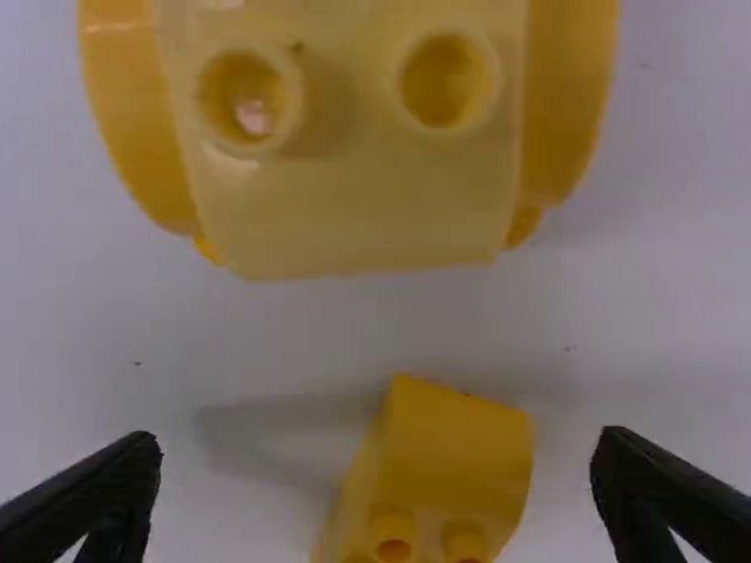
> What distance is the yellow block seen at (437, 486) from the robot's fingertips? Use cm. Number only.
1.4
